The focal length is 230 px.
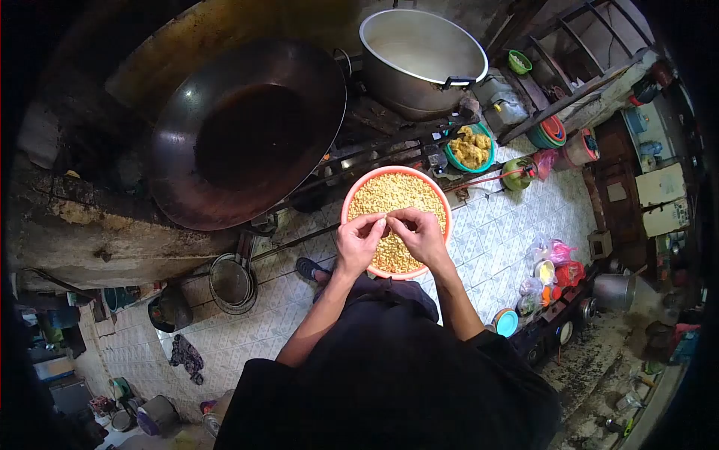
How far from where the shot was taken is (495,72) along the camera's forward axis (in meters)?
1.311

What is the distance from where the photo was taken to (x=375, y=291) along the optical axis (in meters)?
0.548

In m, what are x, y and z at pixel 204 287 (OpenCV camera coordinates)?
(-1.199, 0.442, 1.450)

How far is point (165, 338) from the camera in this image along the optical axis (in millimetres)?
1344

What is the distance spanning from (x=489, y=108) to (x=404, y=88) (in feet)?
4.014

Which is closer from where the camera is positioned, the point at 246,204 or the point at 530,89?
the point at 246,204

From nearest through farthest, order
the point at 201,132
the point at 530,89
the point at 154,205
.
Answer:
the point at 154,205 → the point at 201,132 → the point at 530,89

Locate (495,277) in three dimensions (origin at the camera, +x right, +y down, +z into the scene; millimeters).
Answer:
(1064, 373, 1567)

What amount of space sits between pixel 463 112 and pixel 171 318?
2187mm

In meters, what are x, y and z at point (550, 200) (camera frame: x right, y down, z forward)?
(1.830, -0.278, 1.651)

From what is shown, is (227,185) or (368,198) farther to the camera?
(227,185)

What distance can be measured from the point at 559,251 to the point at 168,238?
265.6cm

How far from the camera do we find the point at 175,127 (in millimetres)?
768

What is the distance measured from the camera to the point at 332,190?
154.6 cm

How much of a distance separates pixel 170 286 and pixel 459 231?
2268mm

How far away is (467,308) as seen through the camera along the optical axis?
377mm

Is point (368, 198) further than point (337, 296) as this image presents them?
Yes

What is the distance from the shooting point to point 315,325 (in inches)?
14.96

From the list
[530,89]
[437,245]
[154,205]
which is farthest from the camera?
[530,89]

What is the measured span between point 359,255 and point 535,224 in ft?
6.538

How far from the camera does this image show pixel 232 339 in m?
1.410

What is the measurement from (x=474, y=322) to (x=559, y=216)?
217.3cm

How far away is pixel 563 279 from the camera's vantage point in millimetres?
1408
